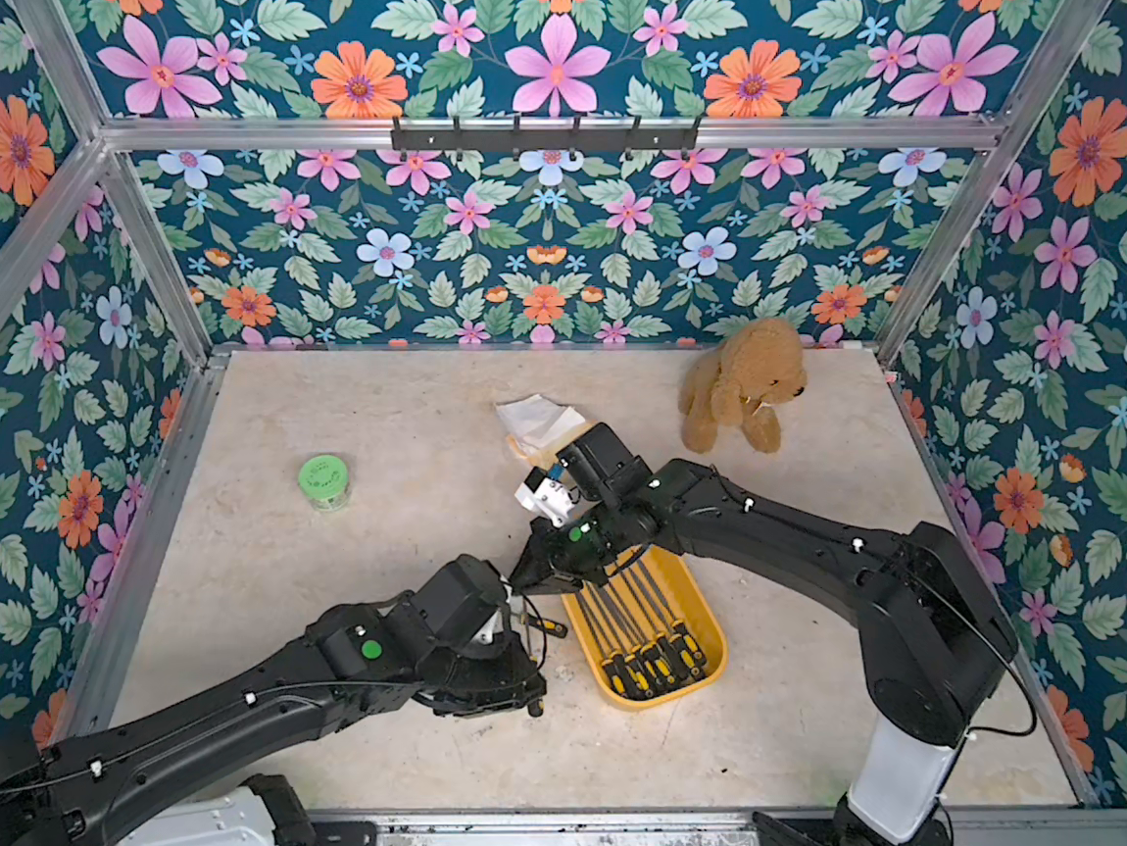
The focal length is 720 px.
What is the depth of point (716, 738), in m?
0.837
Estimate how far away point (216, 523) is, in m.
1.019
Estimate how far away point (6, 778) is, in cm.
41.5
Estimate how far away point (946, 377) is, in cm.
110.8
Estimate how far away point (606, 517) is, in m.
0.740
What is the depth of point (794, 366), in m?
0.970
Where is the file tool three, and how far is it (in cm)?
(654, 642), 89.7 cm
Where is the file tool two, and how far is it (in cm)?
(674, 650), 88.5 cm
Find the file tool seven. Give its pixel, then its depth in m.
(614, 660), 0.877 m
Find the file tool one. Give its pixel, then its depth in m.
(688, 646), 0.885 m
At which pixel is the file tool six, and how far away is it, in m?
(630, 662), 0.878 m
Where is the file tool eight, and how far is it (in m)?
(558, 630), 0.900 m
